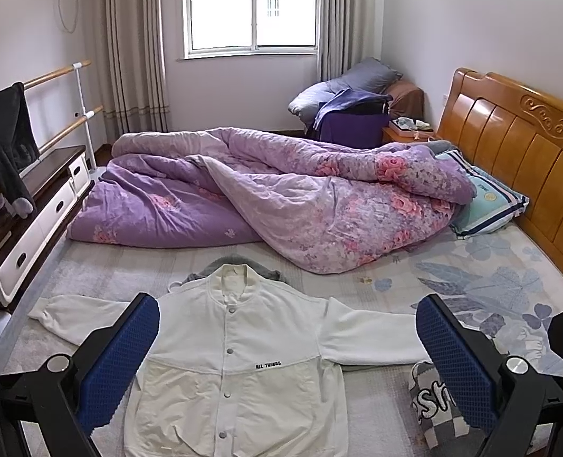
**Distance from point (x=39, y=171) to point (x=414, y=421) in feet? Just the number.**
9.1

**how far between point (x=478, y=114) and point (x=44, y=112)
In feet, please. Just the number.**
10.8

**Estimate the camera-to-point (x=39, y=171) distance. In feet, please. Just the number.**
6.6

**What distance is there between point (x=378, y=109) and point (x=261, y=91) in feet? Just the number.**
4.7

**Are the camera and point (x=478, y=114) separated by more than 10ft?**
no

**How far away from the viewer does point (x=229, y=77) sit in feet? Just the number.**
10.6

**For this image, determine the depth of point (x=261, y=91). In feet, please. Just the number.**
10.9

